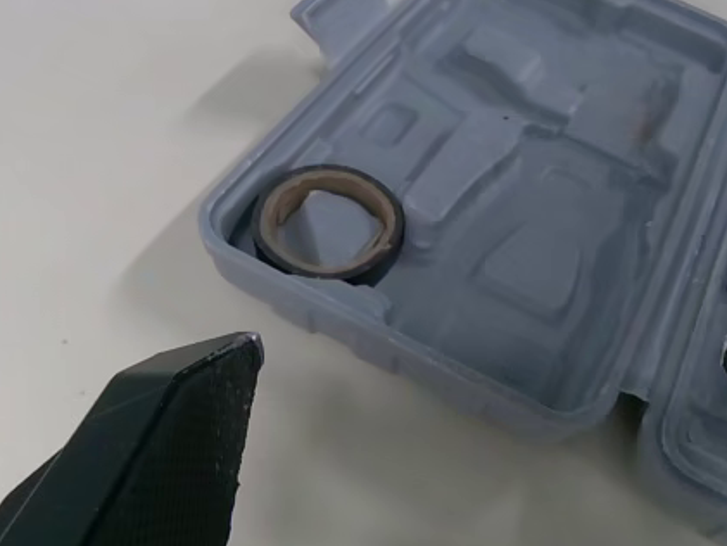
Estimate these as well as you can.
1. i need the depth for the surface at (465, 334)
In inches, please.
7.4 inches.
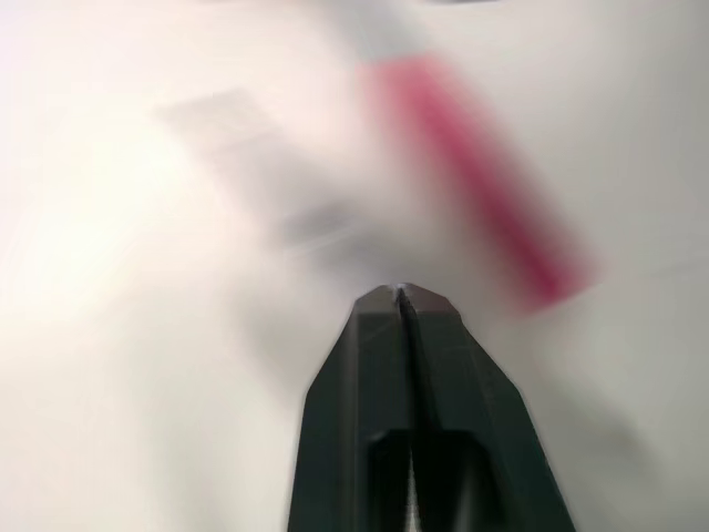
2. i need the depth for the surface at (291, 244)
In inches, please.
6.2 inches.
